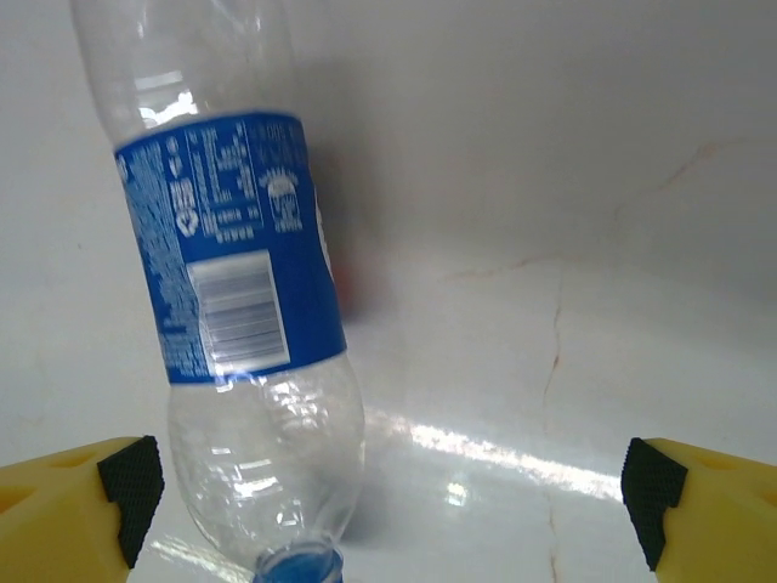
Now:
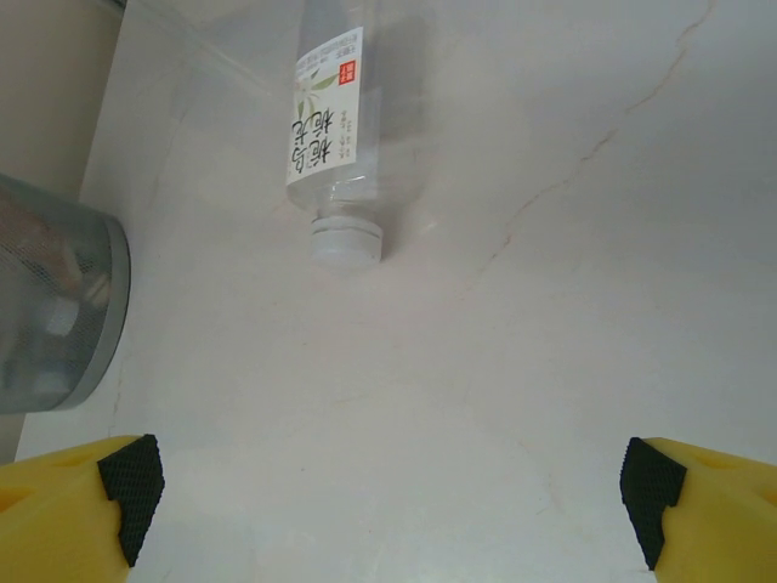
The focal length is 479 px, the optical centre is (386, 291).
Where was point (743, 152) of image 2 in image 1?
out of view
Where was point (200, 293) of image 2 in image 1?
out of view
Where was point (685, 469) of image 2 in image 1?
on the gripper
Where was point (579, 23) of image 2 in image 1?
out of view
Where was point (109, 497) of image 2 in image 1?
on the gripper
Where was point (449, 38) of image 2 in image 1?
out of view
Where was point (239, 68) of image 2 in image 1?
out of view
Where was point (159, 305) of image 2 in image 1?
out of view
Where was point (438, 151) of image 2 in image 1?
out of view
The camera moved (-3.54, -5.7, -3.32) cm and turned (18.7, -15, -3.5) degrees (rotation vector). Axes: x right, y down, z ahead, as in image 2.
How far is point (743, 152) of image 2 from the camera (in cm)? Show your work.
Same point in image 1: out of view, so can't triangulate
Depth by eye ≈ 18.8 cm
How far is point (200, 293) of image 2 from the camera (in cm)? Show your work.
Same point in image 1: out of view, so can't triangulate
Depth by eye ≈ 38.4 cm
